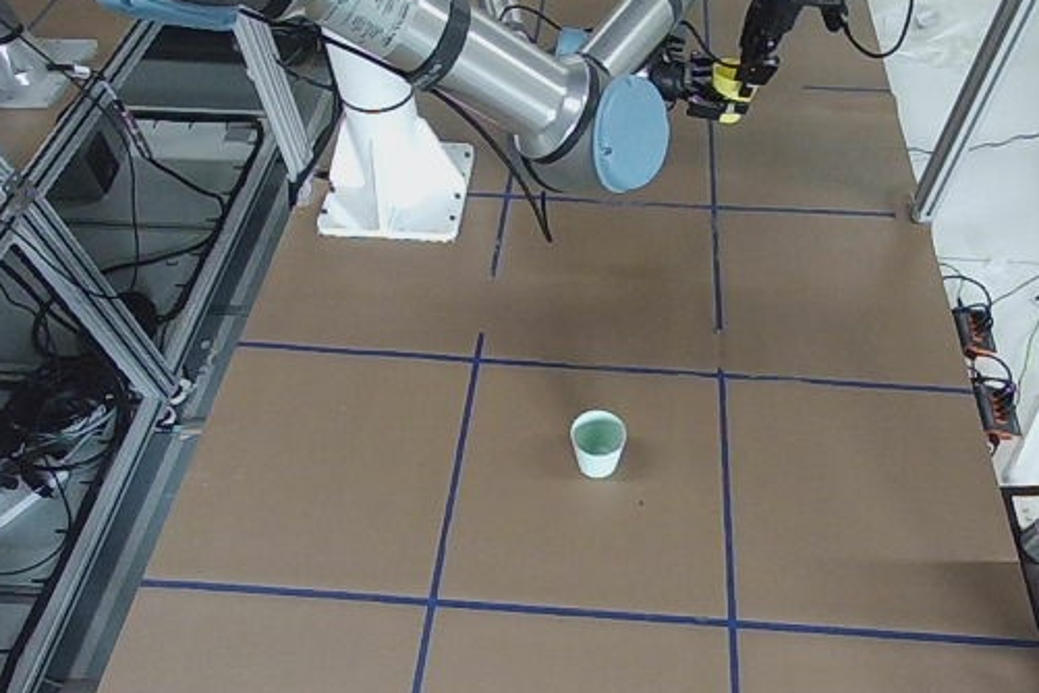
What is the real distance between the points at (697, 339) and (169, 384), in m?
1.592
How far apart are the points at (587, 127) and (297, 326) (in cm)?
73.0
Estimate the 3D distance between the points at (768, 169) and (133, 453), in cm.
172.0
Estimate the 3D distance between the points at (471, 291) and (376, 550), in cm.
49.2
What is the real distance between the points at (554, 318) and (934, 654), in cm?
75.0
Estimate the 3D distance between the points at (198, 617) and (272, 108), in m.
0.842
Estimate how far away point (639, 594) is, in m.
1.029
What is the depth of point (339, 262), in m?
1.381
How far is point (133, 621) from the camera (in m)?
1.007
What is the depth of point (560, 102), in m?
0.762
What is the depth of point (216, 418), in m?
1.186
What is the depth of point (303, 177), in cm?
143.5
